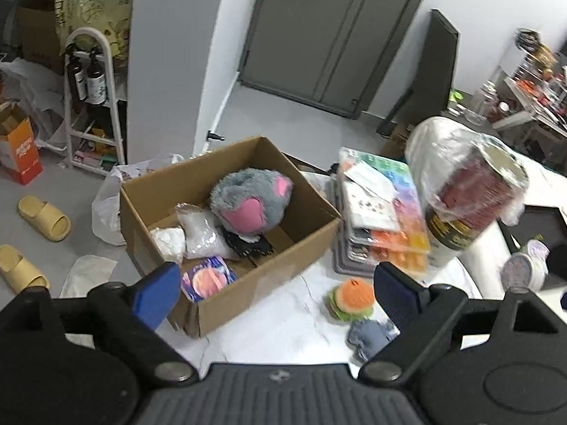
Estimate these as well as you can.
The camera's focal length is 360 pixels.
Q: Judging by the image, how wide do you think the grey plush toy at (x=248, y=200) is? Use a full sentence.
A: A grasp on the grey plush toy at (x=248, y=200) requires a jaw opening of about 8.8cm.
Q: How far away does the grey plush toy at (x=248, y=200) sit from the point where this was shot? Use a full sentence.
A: The scene depth at the grey plush toy at (x=248, y=200) is 40.1cm.
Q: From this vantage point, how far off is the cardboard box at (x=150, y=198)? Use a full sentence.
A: The distance from the camera to the cardboard box at (x=150, y=198) comes out to 38.8cm.
